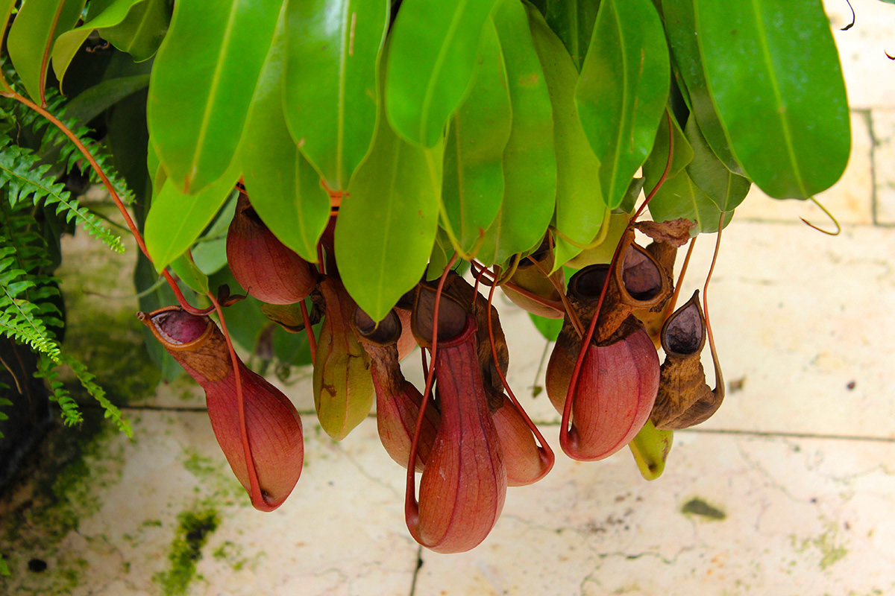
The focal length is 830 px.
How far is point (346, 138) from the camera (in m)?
0.345
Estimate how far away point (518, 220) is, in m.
0.401
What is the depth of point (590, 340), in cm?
45.5
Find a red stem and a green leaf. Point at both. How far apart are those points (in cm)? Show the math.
Red stem: pixel (600, 305), depth ~ 44.9 cm
Green leaf: pixel (388, 220), depth ~ 38.1 cm
Offset across the image ~ 11.6 cm
Depth offset = 44.9 - 38.1 = 6.8 cm
Total distance = sqrt(offset across the image**2 + depth offset**2) = sqrt(11.6**2 + 6.8**2) = 13.4 cm
